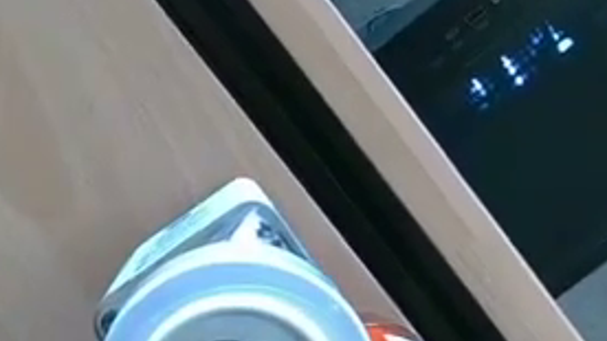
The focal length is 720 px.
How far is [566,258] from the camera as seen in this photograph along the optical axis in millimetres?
571

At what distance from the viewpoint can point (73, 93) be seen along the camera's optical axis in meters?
0.201

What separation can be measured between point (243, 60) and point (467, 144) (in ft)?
1.184

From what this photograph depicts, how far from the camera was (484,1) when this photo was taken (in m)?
0.555

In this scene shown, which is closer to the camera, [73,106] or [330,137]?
[73,106]

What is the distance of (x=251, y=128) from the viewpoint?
0.681 ft

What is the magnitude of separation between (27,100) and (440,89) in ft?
1.311

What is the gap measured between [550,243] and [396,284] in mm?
364

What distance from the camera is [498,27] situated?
1.825ft

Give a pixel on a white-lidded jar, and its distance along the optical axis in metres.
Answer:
[216, 302], 0.105 metres

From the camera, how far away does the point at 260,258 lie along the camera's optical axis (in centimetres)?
11.0

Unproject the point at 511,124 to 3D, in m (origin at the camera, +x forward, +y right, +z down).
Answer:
(0.562, 0.148, -0.032)

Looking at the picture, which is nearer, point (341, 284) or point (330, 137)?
point (341, 284)

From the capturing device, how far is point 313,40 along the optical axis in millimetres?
240

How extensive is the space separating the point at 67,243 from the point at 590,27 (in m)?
0.464

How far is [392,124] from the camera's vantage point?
249 mm

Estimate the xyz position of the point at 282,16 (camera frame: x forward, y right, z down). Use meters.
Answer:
(0.236, -0.008, -0.049)

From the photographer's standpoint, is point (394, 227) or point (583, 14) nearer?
point (394, 227)
